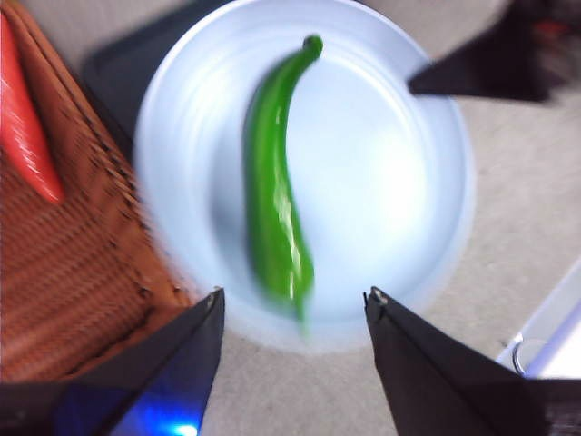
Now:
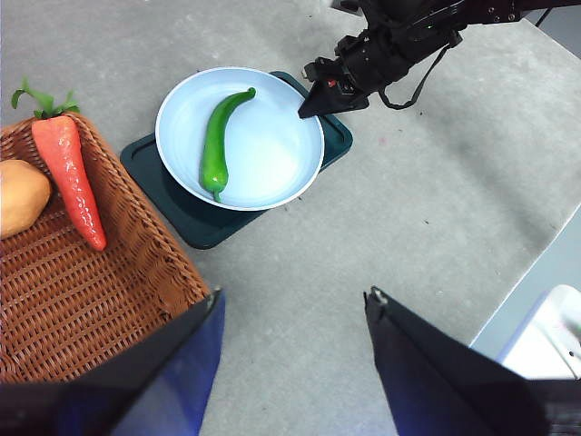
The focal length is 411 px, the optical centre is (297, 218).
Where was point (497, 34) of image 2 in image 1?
out of view
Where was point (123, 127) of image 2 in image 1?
[83, 22]
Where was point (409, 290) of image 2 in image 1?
[456, 261]
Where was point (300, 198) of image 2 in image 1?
hidden
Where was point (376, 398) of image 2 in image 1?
hidden
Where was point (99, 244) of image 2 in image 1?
[51, 196]
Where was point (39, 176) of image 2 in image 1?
out of view
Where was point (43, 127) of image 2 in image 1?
out of view
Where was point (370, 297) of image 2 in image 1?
on the gripper
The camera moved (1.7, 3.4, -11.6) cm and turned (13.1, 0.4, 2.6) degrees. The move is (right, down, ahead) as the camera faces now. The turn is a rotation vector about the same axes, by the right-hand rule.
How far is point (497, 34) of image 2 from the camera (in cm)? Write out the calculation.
Same point in image 1: out of view, so can't triangulate
Depth by eye ≈ 74.6 cm
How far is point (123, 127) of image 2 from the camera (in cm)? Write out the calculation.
Same point in image 1: (83, 22)
Lens distortion: small
Corrected for the turn = (83, 22) rotated by (-13.1, -0.4, -2.6) degrees = (89, 136)
Shift in x = 89 − 123 = -34 px
Pixels from centre = 89 − 297 = -208 px
Depth = (focal length × move right − pixels from centre × move ahead) / shift = (411 × 1.7 − (-208) × (-11.6)) / (-34) = (698.7 − 2412.8) / (-34) = -1714.1 / (-34) = 50.4 cm
